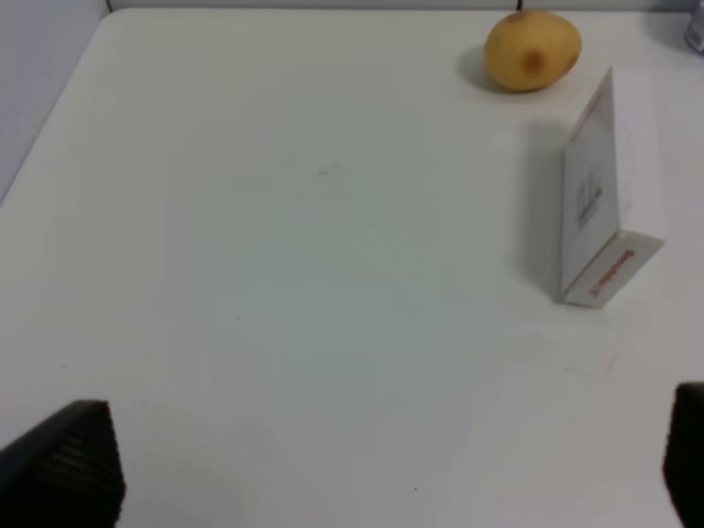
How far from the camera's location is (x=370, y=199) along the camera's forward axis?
43.7cm

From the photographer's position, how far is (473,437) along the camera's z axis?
0.33 metres

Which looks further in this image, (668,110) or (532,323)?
(668,110)

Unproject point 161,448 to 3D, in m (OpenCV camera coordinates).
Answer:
(-0.093, 0.093, 0.332)

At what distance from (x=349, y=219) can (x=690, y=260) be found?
0.672 feet

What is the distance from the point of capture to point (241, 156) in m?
0.47

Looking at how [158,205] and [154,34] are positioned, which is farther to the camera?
[154,34]

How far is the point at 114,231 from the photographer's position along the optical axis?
42.4 centimetres

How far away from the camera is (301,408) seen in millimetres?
343

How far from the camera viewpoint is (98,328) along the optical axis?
378 mm

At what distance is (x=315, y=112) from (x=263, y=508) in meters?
0.29

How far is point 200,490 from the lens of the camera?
318 mm

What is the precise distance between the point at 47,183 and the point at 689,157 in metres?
0.43

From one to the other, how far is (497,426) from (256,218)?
19.6 centimetres

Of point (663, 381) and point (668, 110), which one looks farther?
point (668, 110)

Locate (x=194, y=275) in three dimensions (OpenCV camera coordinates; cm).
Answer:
(-9.4, 1.0, 40.0)

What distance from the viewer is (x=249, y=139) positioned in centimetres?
47.7
